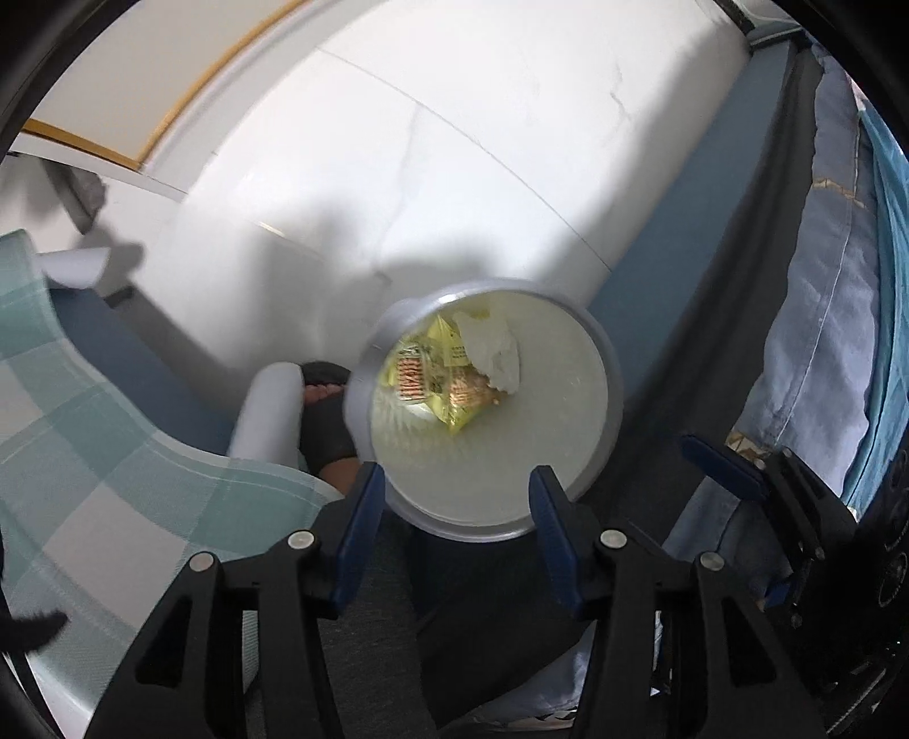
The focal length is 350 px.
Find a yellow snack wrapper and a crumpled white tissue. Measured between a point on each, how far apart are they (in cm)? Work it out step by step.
Yellow snack wrapper: at (437, 375), depth ~ 40.2 cm
Crumpled white tissue: at (495, 355), depth ~ 39.4 cm
Offset across the image ~ 6.9 cm
Depth offset = 40.2 - 39.4 = 0.8 cm
Straight-line distance = sqrt(offset across the image**2 + depth offset**2) = sqrt(6.9**2 + 0.8**2) = 6.9 cm
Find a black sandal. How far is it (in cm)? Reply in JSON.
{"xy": [327, 409], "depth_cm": 36.3}
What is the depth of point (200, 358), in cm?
38.9
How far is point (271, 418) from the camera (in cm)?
27.9
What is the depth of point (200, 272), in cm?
35.7
